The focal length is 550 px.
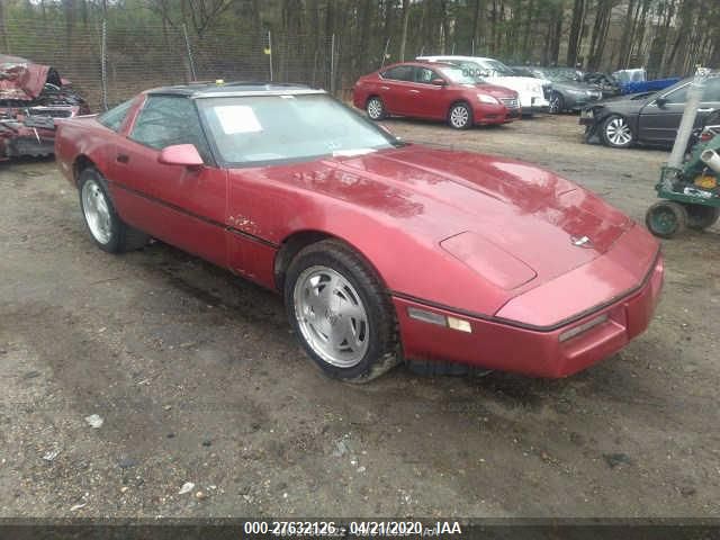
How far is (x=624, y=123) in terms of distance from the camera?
10094 millimetres

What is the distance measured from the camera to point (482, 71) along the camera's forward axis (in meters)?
14.4

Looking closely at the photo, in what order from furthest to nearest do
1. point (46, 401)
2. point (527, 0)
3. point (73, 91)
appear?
1. point (527, 0)
2. point (73, 91)
3. point (46, 401)

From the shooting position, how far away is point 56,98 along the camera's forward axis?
8719 mm

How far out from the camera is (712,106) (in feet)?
28.9

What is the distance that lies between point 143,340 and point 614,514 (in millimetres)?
2579

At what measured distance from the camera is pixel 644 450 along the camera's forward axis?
234 centimetres

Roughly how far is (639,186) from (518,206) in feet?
17.5

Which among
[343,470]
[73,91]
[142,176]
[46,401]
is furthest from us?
[73,91]

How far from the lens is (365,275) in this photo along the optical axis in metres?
2.50

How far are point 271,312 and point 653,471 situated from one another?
2309 millimetres

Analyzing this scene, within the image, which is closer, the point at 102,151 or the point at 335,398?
the point at 335,398

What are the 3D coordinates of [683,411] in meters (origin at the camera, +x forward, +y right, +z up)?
(2.60, 1.53, -0.67)

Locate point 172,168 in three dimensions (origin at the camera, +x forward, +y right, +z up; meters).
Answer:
(3.52, -1.20, 0.65)

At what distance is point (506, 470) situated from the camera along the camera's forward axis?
2.22 meters

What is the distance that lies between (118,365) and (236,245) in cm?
91

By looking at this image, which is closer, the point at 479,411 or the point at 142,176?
the point at 479,411

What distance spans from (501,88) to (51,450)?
12.3 metres

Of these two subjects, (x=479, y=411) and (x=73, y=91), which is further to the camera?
(x=73, y=91)

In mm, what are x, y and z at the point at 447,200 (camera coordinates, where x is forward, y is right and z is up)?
(2766, 439, 349)

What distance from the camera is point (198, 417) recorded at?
101 inches

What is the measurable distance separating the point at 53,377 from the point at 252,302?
1282 mm

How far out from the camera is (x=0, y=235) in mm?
5098
